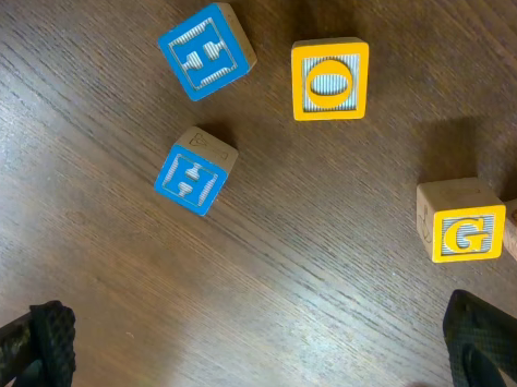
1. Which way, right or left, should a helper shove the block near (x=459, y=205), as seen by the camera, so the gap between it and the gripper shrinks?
left
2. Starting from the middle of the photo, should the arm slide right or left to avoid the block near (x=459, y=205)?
left
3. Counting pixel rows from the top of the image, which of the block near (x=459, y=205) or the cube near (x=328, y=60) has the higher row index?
the block
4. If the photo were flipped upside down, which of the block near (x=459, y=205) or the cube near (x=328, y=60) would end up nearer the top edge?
the block
